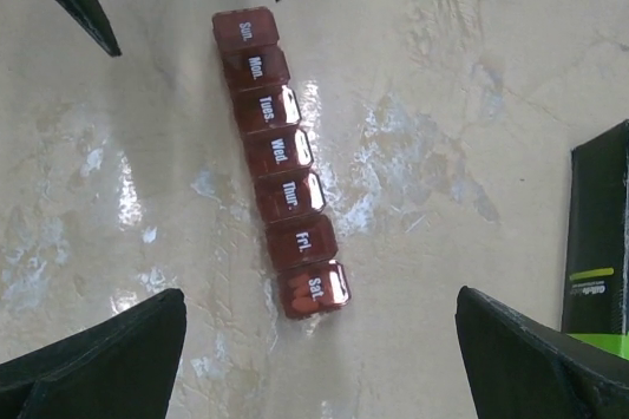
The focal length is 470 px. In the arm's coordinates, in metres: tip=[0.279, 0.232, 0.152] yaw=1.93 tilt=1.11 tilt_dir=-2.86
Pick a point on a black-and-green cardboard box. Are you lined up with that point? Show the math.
Black-and-green cardboard box: pixel (628, 283)
Spot straight below the gripper: (284, 323)
Gap right in the picture ≈ 0.193 m
Gap up in the picture ≈ 0.021 m
Picture right, in the arm's axes = (cos(yaw), sin(yaw)) = (cos(1.93), sin(1.93)) = (-0.352, 0.936)
Picture up, in the arm's axes = (-sin(yaw), cos(yaw)) = (-0.936, -0.352)
Move = gap right * picture right + gap up * picture up = 0.193 * (-0.352, 0.936) + 0.021 * (-0.936, -0.352) = (-0.088, 0.173) m
New position = tip + move = (0.279, 0.232) + (-0.088, 0.173) = (0.191, 0.405) m
Distance to move = sqrt((-0.088)^2 + 0.173^2) = 0.194 m
Lined up (within 0.02 m)? 0.194 >= 0.02, so no
